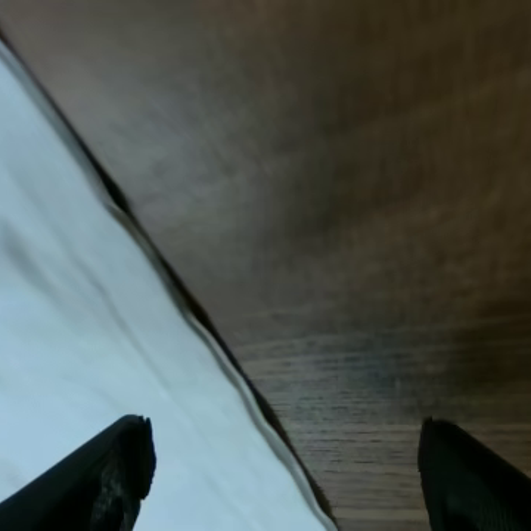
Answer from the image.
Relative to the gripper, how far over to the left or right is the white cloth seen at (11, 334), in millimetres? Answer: 91 millimetres to the left
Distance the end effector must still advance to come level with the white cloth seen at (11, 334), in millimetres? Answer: Approximately 60 millimetres
